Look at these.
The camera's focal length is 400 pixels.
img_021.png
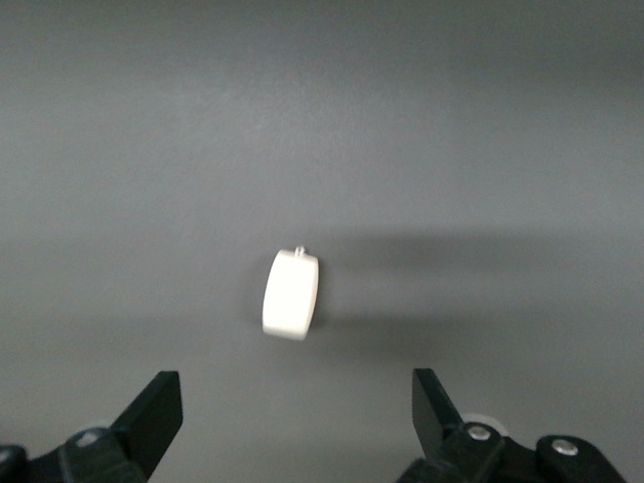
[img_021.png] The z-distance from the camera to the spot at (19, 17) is 305 mm.
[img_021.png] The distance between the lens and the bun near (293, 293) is 297 mm.
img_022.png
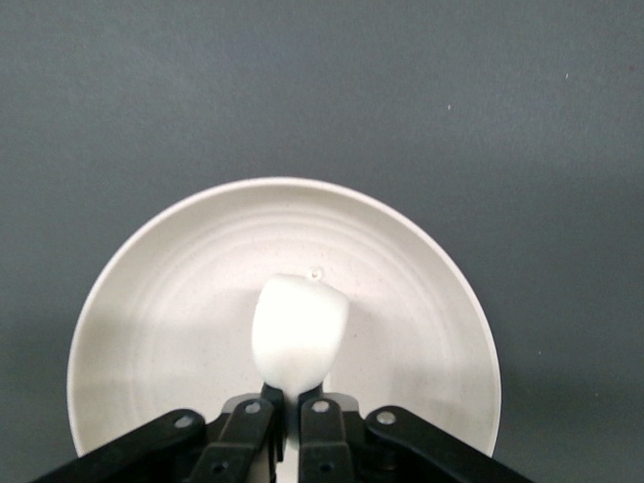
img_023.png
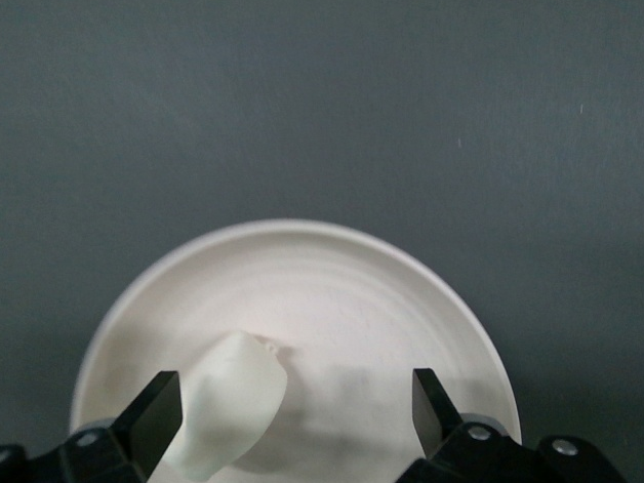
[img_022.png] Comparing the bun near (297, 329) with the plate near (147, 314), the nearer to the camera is the bun.
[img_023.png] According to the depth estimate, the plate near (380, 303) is 186 mm from the camera.
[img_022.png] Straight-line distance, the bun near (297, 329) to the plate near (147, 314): 97 mm.
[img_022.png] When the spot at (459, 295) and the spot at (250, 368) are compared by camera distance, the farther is the spot at (250, 368).
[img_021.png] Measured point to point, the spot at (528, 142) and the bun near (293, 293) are 211 mm apart.
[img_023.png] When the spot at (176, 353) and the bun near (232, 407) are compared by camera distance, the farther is the spot at (176, 353).
